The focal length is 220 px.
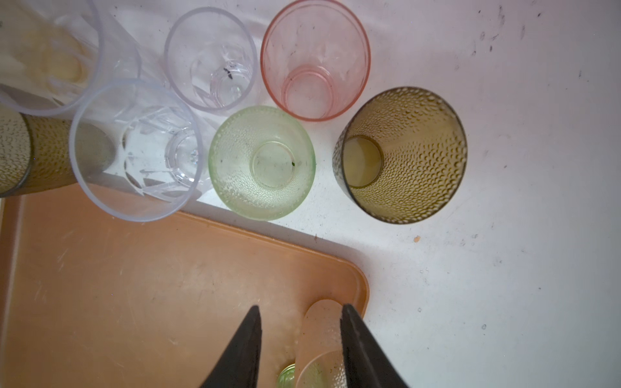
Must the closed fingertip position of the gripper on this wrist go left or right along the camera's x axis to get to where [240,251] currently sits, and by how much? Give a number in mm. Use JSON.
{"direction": "left", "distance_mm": 61}

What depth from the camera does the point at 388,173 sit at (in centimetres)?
21.1

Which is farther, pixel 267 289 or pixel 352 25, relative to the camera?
pixel 267 289

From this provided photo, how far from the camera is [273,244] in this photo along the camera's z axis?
23.1 cm

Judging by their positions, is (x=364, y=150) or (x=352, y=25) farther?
(x=364, y=150)

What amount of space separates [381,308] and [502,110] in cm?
23.3

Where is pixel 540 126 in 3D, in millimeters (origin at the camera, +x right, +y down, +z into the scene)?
(251, -65, 225)

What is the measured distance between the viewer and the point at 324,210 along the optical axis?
9.12 inches

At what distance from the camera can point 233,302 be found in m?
0.237

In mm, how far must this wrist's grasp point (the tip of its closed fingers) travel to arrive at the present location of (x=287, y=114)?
113

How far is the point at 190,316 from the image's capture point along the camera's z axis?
0.238 meters

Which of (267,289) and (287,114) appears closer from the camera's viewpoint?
(287,114)

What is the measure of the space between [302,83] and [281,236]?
5.86 inches

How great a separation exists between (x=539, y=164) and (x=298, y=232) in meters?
0.263

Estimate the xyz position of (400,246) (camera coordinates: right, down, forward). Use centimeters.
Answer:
(11.1, 5.5, 23.6)

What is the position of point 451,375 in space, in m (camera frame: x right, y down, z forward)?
(0.178, 0.197, 0.251)

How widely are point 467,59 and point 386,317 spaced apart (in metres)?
0.268

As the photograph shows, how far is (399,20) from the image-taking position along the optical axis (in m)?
0.214

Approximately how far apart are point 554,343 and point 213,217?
406mm

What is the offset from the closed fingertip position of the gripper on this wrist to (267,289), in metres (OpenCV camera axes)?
(-0.032, 0.047, 0.141)

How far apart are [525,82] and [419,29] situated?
0.393 feet

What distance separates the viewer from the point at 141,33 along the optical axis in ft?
0.695

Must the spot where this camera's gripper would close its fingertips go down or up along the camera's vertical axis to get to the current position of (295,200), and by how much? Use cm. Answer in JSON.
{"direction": "up", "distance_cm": 4.5}

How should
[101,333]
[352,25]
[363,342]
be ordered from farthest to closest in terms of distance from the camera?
[101,333] → [352,25] → [363,342]

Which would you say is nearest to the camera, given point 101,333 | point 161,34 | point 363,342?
point 363,342

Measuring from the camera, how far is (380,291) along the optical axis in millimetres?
240

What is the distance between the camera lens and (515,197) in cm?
23.2
